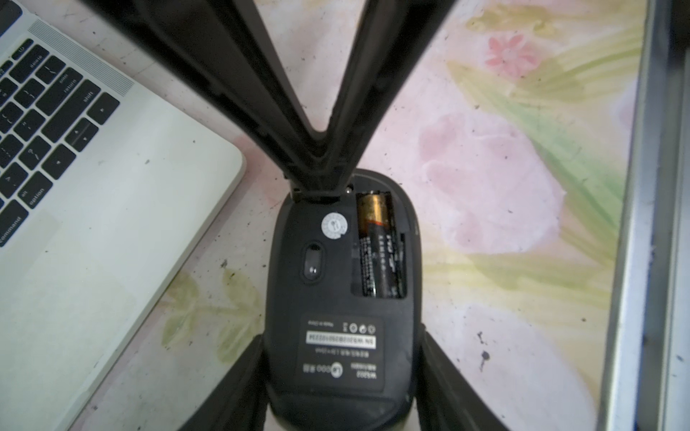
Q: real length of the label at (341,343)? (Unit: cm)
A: 2.8cm
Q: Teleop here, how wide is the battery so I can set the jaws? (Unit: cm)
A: 1.3cm
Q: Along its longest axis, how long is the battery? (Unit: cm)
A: 3.9cm
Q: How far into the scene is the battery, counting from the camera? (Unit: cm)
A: 9.5cm
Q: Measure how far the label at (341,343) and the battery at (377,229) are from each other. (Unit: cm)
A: 4.0cm
